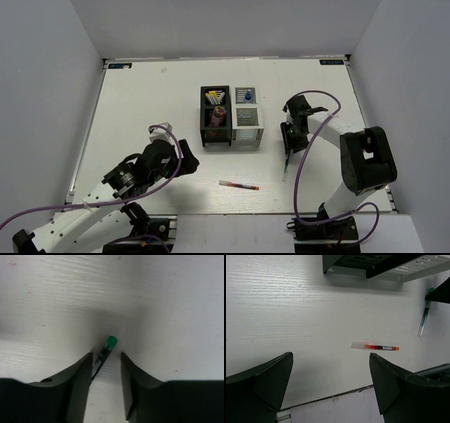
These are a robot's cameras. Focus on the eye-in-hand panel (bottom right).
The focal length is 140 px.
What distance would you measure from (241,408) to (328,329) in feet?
0.70

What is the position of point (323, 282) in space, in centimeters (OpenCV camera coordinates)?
(-2.2, -11.0, 26.0)

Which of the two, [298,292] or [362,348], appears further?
[362,348]

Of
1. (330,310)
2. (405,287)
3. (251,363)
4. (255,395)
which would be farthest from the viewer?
(405,287)

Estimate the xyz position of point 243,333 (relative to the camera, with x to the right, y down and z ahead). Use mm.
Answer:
(-145, -11, 216)

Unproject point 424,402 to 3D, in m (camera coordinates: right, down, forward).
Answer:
(0.037, 0.025, 0.056)

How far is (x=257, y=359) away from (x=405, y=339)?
1.166 feet

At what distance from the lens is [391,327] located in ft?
1.14

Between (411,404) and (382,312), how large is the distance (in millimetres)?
291

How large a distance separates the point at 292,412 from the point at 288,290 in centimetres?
22.8

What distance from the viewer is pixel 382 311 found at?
327 mm

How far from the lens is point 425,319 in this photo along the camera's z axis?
1.290 ft

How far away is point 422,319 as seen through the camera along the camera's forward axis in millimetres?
393

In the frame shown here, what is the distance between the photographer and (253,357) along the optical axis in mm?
226

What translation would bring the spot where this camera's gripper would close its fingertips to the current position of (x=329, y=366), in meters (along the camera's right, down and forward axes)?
(-0.006, 0.037, 0.137)

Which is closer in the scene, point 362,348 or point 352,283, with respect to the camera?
point 352,283

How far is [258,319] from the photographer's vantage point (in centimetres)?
22.2

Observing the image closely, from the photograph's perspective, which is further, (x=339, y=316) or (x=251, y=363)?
(x=339, y=316)

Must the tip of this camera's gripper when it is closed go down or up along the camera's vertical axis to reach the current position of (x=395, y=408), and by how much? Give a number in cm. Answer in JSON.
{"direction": "down", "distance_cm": 2.5}

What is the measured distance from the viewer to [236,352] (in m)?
0.21

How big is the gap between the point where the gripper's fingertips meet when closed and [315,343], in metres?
0.12

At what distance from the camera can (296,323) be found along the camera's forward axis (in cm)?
24.8

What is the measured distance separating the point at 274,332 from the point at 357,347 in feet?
0.57

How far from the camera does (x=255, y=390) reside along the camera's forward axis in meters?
0.08

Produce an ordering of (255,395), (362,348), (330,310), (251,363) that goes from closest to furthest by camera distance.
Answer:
(255,395)
(251,363)
(330,310)
(362,348)

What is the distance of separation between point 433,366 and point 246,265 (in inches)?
21.77

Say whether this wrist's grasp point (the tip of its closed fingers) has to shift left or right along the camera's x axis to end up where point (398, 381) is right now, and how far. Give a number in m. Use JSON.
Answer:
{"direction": "right", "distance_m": 0.042}
